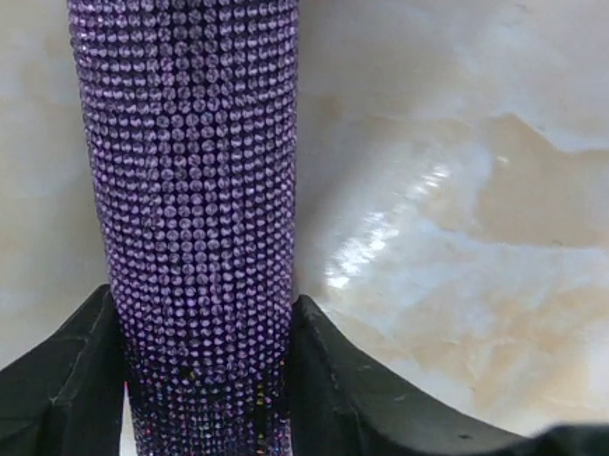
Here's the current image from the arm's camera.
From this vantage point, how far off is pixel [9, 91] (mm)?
126 millimeters
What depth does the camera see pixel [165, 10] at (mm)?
90 millimeters
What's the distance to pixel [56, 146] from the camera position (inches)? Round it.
5 inches
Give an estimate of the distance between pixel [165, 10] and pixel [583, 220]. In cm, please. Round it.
11 centimeters
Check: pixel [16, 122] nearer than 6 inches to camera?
yes
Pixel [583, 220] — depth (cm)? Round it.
16 centimeters
